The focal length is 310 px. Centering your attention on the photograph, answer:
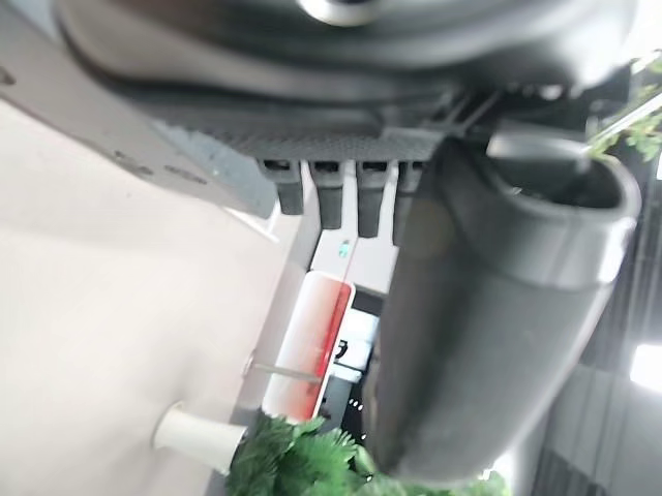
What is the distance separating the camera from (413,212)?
0.068 meters

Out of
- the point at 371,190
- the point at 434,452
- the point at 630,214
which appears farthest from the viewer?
the point at 371,190

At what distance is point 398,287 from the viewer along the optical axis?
0.241ft

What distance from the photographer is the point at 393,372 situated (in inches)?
3.06

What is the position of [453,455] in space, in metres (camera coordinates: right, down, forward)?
(0.027, 0.048, 0.076)

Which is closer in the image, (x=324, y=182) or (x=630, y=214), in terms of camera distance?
(x=630, y=214)

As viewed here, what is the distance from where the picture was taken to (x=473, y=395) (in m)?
0.066

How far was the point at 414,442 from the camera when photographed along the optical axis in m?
0.076

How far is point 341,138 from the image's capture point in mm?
72

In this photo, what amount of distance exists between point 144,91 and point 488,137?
0.063m

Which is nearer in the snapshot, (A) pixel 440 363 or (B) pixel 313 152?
(A) pixel 440 363

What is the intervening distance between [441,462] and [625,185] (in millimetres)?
73

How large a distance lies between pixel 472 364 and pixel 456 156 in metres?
0.041

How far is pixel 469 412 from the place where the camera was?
0.068 metres

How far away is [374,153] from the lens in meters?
0.086

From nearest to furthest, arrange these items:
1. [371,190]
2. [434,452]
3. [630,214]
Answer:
[630,214]
[434,452]
[371,190]

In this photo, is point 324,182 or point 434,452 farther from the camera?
point 324,182

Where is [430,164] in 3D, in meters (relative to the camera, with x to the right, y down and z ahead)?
(0.018, -0.019, 0.065)

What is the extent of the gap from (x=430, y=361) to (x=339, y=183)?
10.0 centimetres

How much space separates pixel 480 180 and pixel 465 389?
0.140 ft

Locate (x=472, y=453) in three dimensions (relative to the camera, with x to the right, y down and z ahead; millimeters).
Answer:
(31, 47, 74)

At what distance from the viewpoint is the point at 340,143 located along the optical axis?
7.7cm
